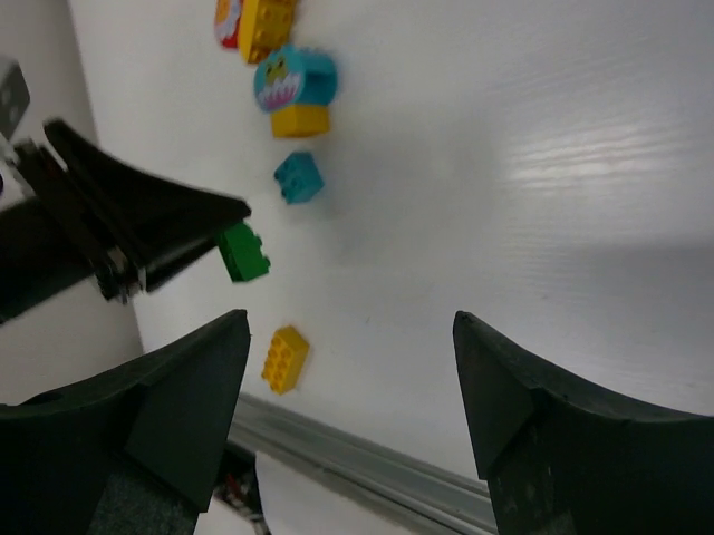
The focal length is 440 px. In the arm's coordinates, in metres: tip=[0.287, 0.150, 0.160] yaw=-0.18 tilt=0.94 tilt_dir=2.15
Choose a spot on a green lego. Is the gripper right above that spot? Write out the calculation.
Green lego: at (243, 252)
Going straight down, the gripper lands at: (527, 256)
Error right in the picture ≈ -0.169 m
Error up in the picture ≈ -0.010 m
Picture right, in the arm's axes = (cos(yaw), sin(yaw)) = (cos(-0.18), sin(-0.18)) = (0.984, -0.179)
Picture up, in the arm's axes = (-sin(yaw), cos(yaw)) = (0.179, 0.984)
Move = error right × picture right + error up × picture up = -0.169 × (0.984, -0.179) + (-0.010) × (0.179, 0.984) = (-0.168, 0.020) m
New position = tip + move = (0.287, 0.150) + (-0.168, 0.020) = (0.119, 0.170) m
Distance to move = √((-0.168)² + 0.020²) = 0.169 m
Lined up (within 0.02 m)? 0.169 ≥ 0.02, so no
